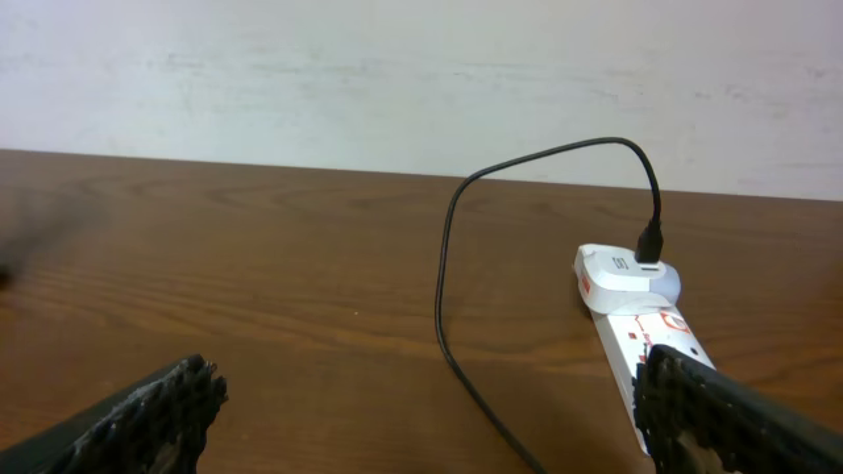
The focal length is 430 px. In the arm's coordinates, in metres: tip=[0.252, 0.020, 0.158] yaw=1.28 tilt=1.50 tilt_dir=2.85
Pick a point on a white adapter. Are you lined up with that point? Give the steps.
White adapter: at (630, 290)
Going straight down, the gripper lands: below the picture
Gap right in the picture ≈ 0.162 m
Gap up in the picture ≈ 0.202 m
Picture right, in the arm's axes = (cos(yaw), sin(yaw)) = (cos(1.28), sin(1.28)) = (0.287, 0.958)
Picture up, in the arm's axes = (-sin(yaw), cos(yaw)) = (-0.958, 0.287)
Move = gap right × picture right + gap up × picture up = 0.162 × (0.287, 0.958) + 0.202 × (-0.958, 0.287) = (-0.147, 0.213) m
Goal = tip + move = (0.252, 0.020) + (-0.147, 0.213) = (0.105, 0.233) m
Length of the move = √((-0.147)² + 0.213²) = 0.259 m
Lined up (within 0.02 m)? 0.259 ≥ 0.02, so no
